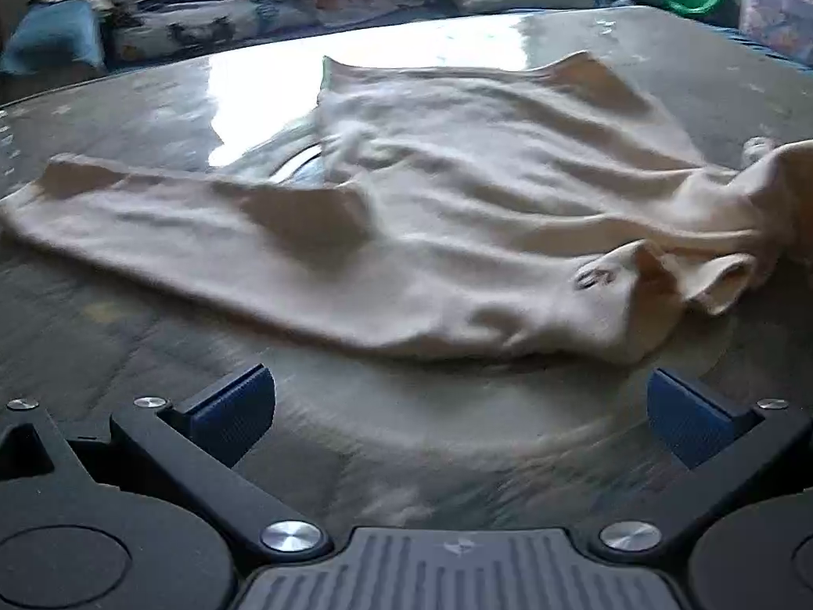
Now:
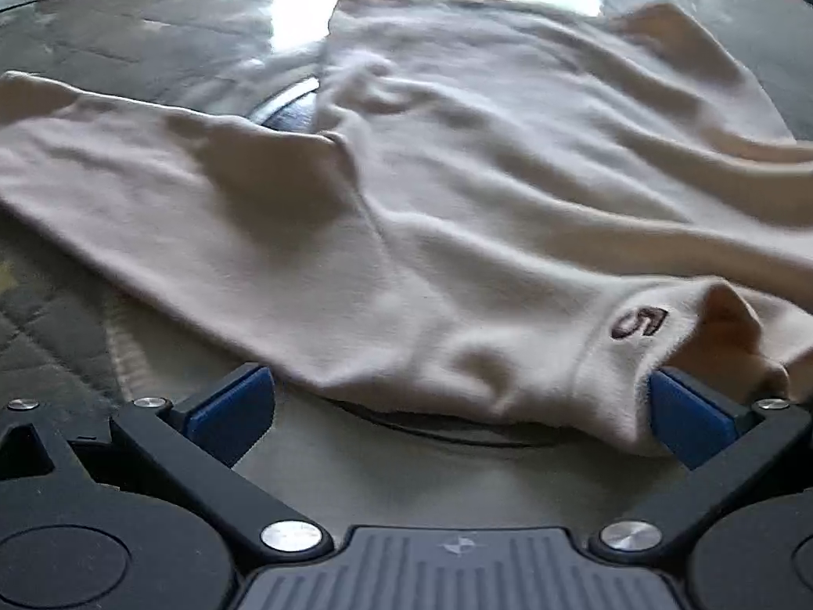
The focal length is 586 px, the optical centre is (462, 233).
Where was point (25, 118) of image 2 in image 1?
[83, 193]
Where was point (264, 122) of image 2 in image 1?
[287, 181]
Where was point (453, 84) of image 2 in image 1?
[425, 140]
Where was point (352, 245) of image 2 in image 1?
[380, 259]
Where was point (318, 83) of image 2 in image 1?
[322, 149]
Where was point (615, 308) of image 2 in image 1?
[575, 272]
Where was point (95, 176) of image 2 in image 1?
[165, 232]
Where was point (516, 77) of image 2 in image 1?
[473, 130]
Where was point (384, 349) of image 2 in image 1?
[421, 319]
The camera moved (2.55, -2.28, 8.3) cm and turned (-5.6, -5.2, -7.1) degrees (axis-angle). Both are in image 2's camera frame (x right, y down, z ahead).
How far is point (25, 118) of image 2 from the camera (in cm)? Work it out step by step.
In image 1: (83, 193)
Lens distortion: too large to triangulate
Depth ≈ 23.2 cm
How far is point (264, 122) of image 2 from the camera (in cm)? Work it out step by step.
In image 1: (287, 181)
Lens distortion: too large to triangulate
Depth ≈ 25.9 cm
